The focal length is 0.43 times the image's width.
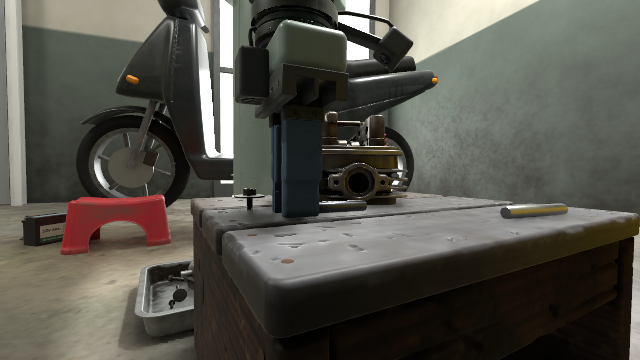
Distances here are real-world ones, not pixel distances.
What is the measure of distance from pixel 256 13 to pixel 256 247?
0.566ft

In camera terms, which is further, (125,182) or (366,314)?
(125,182)

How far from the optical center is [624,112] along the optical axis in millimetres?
1230

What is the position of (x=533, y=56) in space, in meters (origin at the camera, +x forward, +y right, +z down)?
(1.574, 1.168, -0.676)

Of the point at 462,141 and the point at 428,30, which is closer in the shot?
the point at 462,141

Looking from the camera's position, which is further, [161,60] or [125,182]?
[125,182]

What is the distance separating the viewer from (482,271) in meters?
0.146

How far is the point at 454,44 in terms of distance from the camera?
2.078m

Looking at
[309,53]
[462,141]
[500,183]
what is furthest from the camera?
[462,141]

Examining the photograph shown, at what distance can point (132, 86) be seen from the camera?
1256mm

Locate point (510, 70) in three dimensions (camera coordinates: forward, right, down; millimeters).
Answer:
(1694, 1122, -645)

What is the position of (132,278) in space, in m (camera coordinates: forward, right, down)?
(0.599, -0.391, 0.205)

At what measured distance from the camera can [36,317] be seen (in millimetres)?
439

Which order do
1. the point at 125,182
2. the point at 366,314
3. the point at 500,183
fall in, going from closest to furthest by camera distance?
the point at 366,314 → the point at 125,182 → the point at 500,183

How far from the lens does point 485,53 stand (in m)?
1.846

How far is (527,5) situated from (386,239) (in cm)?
208.7

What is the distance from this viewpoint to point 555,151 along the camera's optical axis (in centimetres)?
147.7

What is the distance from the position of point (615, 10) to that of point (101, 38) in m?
2.920

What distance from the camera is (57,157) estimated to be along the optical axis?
1.936 meters

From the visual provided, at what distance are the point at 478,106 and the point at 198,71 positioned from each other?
1701mm

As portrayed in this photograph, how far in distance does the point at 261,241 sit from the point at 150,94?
136.7cm

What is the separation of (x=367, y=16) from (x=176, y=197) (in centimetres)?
142.8

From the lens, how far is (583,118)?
4.479 ft
